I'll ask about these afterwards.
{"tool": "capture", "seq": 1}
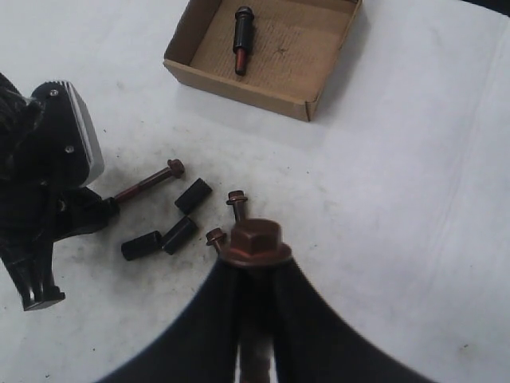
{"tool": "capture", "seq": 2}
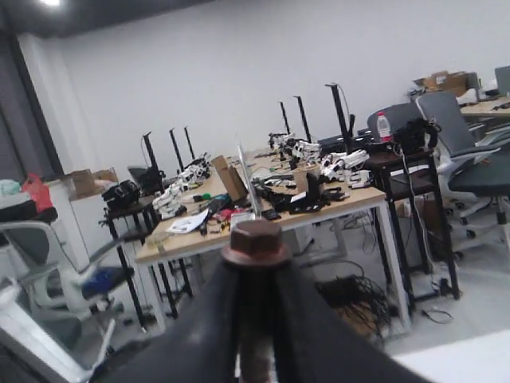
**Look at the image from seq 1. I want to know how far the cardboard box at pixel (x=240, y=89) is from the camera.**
0.363 m

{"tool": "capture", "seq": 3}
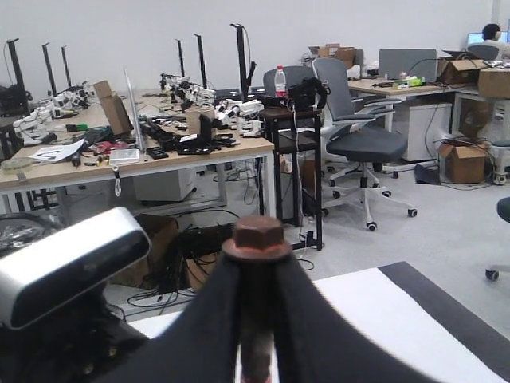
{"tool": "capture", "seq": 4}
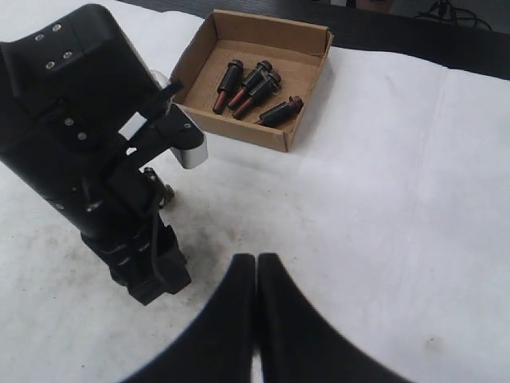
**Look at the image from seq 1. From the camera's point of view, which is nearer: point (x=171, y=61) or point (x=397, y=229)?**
Point (x=397, y=229)

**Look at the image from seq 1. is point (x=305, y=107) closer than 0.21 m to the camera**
No

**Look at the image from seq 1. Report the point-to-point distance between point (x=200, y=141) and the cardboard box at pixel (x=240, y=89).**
0.068 m

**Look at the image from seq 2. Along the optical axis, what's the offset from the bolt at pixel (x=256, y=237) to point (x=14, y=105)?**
3.430 m

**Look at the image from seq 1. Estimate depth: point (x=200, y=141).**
0.391 m

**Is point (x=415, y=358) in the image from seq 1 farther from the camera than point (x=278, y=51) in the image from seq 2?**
No

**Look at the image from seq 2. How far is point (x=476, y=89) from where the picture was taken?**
3.911 m

